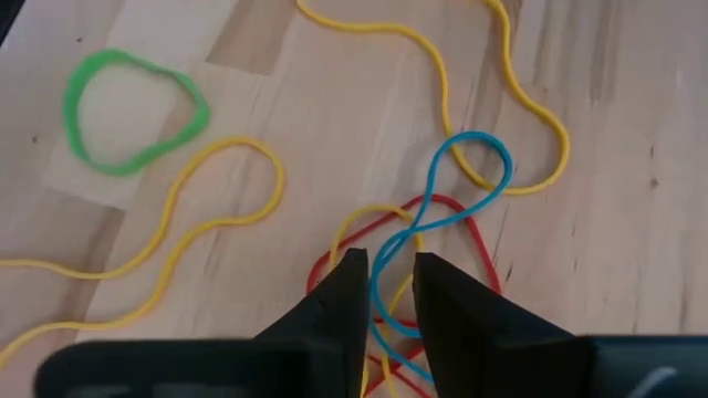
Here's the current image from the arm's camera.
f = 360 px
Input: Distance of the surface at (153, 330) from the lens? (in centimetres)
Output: approx. 13.0 centimeters
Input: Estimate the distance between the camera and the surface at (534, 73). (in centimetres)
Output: approx. 14.0 centimeters
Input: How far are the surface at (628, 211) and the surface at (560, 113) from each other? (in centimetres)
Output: approx. 4.3 centimeters
